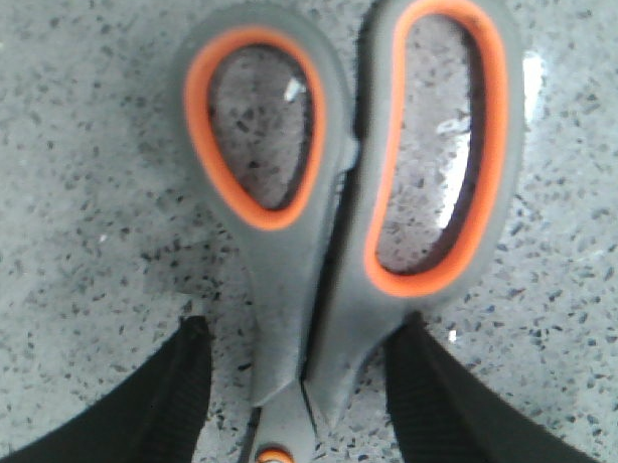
Looking through the camera, the spot at x=273, y=168 is about 12.0 cm away.
In camera coordinates, the spot at x=123, y=40 has a depth of 11.5 cm.
Of the pair the spot at x=345, y=378 and the spot at x=140, y=391, the one farther out is the spot at x=345, y=378.
The spot at x=252, y=250 lies at roughly 11.7 cm from the camera.
Measured from the camera, the spot at x=60, y=239 is 12.7 cm away.
The depth at the spot at x=515, y=341 is 12.5 cm.
